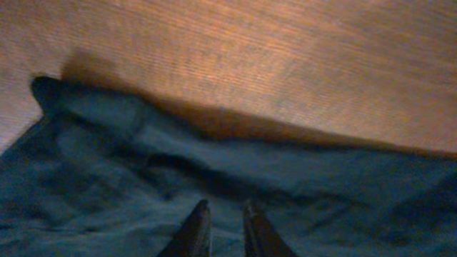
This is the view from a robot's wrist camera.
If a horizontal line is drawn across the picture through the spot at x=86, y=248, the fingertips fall above it.
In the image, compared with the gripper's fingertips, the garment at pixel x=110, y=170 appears higher.
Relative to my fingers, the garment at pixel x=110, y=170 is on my left.
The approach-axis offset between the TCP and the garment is 4.3 centimeters.
